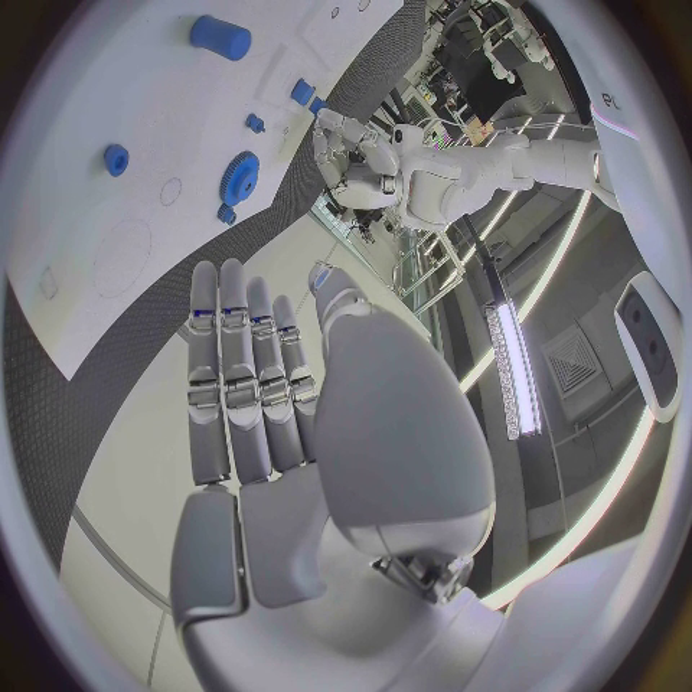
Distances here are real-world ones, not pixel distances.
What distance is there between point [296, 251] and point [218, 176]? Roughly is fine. around 963mm
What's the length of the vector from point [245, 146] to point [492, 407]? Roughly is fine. around 2867mm
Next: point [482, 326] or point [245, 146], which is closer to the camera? point [245, 146]
